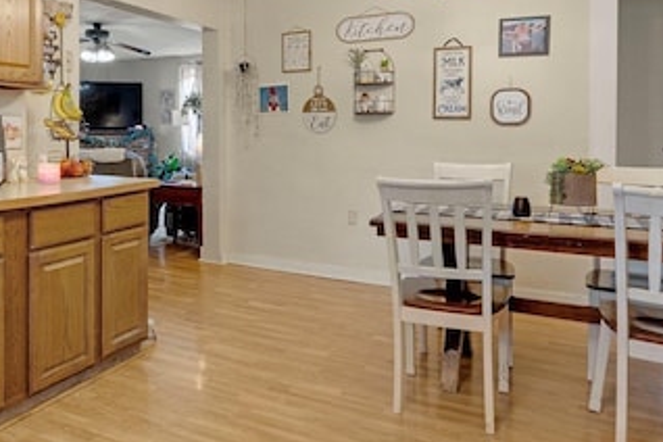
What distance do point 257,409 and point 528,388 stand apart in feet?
4.11

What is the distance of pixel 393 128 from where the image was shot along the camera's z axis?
15.5ft

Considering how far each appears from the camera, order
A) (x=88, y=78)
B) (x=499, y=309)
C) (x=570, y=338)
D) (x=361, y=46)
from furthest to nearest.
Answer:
(x=88, y=78) → (x=361, y=46) → (x=570, y=338) → (x=499, y=309)

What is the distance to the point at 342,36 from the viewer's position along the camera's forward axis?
4.74m

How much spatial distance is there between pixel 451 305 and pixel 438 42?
2510 millimetres

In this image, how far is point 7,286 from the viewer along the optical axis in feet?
7.02

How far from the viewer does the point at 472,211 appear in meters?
2.91

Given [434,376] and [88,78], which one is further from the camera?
[88,78]

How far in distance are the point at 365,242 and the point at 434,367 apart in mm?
1767

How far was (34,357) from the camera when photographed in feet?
7.57

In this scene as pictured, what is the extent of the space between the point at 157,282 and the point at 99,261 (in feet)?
6.27

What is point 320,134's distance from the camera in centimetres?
493

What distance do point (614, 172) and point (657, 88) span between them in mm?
1990

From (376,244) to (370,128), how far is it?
903 millimetres

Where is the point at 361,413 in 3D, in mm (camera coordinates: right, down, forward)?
(94, 775, 2638)

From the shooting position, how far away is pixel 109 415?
7.90 ft

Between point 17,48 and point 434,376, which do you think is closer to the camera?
point 17,48

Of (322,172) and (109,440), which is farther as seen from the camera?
(322,172)

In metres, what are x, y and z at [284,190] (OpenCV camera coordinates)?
(-0.42, -0.27, 5.11)

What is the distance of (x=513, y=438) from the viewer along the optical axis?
100.0 inches

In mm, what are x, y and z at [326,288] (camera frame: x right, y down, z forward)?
(-77, 484, 4626)

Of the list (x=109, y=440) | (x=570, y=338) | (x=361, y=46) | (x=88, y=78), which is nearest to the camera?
(x=109, y=440)

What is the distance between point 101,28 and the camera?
20.2 feet
